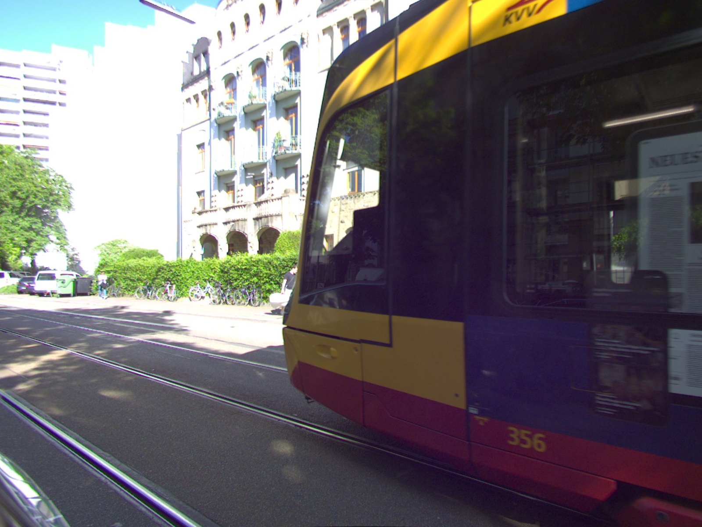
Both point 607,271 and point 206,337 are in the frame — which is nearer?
point 607,271

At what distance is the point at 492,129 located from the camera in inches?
101

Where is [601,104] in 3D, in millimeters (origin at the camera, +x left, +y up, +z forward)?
(-1219, 750, 2089)

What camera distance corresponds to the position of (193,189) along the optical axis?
33063 mm

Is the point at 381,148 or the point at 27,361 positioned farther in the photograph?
the point at 27,361

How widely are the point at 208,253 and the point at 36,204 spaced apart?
17.6 m

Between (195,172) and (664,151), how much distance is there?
34.3m

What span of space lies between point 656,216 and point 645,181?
0.65 feet

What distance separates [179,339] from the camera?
393 inches

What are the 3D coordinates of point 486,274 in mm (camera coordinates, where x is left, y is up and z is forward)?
(-840, -66, 2681)

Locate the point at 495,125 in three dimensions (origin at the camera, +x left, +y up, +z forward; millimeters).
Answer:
(-835, 776, 2500)

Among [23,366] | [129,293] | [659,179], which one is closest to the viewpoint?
[659,179]

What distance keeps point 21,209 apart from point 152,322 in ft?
110

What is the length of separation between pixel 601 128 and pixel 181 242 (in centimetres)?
3499

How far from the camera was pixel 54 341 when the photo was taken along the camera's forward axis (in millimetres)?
10027

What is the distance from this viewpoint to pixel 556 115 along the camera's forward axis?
7.46 feet

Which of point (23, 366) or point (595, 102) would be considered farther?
point (23, 366)

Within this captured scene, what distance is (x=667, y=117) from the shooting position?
1895 millimetres

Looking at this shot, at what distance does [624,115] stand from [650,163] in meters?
0.25

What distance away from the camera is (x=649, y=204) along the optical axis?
1924mm

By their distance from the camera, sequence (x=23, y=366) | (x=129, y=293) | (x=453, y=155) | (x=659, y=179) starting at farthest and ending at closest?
1. (x=129, y=293)
2. (x=23, y=366)
3. (x=453, y=155)
4. (x=659, y=179)

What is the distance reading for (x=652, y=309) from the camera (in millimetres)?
1857

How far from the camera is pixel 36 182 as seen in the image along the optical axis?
133ft
